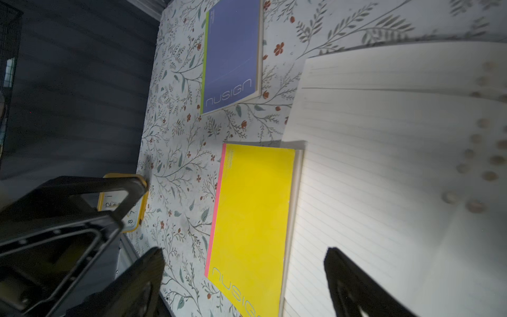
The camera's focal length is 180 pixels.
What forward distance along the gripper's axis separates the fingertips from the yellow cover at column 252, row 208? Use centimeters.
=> 12.2 cm
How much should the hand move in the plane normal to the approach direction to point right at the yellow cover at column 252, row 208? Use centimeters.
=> Right 0.8 cm, down 8.0 cm
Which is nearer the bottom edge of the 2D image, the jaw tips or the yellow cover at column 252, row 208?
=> The jaw tips
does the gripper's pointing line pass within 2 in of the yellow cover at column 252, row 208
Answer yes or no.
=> No
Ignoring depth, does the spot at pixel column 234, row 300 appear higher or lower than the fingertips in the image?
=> Lower
